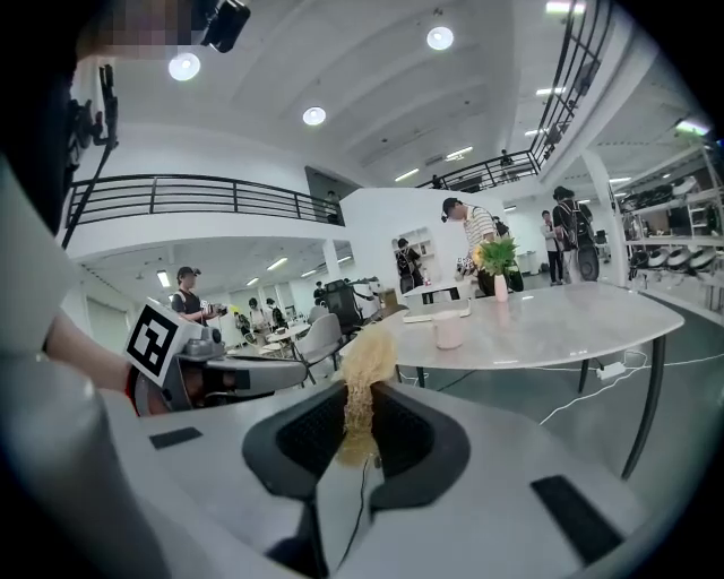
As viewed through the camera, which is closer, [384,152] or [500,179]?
[500,179]

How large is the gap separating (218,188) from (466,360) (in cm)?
417.3

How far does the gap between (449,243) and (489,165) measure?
3.439 meters

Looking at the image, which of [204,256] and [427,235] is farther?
[427,235]

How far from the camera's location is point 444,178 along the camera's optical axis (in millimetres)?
4510

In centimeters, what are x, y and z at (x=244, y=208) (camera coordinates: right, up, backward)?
(-230.5, 169.8, -280.3)

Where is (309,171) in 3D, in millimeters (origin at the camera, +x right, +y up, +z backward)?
(-1537, 3644, -4320)

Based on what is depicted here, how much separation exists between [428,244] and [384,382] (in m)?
4.059

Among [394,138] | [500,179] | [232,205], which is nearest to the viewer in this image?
[232,205]

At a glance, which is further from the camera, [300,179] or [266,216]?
[300,179]

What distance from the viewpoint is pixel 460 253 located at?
11.126 ft

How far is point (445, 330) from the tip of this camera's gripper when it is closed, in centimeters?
42.3

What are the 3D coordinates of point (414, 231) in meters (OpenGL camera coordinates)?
(1.250, 1.479, -3.787)

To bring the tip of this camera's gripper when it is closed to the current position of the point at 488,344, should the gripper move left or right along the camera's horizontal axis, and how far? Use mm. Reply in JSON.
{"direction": "right", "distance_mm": 342}

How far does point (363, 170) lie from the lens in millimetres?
5720

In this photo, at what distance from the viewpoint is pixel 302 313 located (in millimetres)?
5872

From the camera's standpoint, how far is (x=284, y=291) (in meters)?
5.871

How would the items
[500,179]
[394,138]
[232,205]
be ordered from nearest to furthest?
1. [232,205]
2. [500,179]
3. [394,138]

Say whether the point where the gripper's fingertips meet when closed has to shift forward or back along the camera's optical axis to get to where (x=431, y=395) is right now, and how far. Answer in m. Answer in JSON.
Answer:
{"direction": "back", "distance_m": 0.030}

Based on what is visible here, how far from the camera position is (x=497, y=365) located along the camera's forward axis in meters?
0.301

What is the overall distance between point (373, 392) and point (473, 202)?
453.2cm

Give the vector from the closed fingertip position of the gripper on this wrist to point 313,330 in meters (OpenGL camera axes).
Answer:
(-0.378, -0.245, -1.241)

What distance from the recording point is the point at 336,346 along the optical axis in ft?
5.522

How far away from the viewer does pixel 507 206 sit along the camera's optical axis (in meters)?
3.656

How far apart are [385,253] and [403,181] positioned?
3356mm

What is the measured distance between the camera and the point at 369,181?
18.958ft

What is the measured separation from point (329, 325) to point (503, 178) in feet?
20.086
